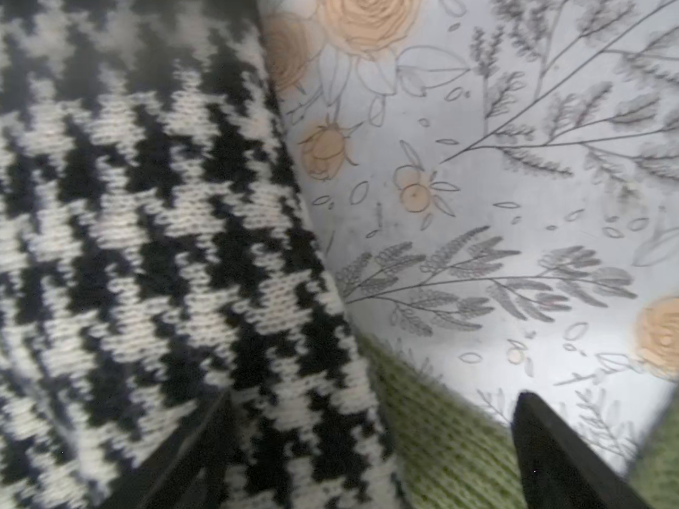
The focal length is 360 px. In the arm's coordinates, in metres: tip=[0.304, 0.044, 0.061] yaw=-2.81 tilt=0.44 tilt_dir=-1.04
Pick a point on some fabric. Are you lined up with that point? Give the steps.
Fabric: pixel (99, 276)
Spot straight below the gripper: (385, 342)
Error right in the picture ≈ -0.077 m
Error up in the picture ≈ 0.033 m
Picture right, in the arm's axes = (cos(yaw), sin(yaw)) = (cos(-2.81), sin(-2.81)) = (-0.946, -0.326)
Picture up, in the arm's axes = (-sin(yaw), cos(yaw)) = (0.326, -0.946)
Move = error right * picture right + error up * picture up = -0.077 * (-0.946, -0.326) + 0.033 * (0.326, -0.946) = (0.084, -0.006) m
New position = tip + move = (0.304, 0.044) + (0.084, -0.006) = (0.388, 0.038) m
Length of the move = sqrt(0.084^2 + (-0.006)^2) = 0.084 m
Lined up (within 0.02 m)? 0.084 >= 0.02, so no
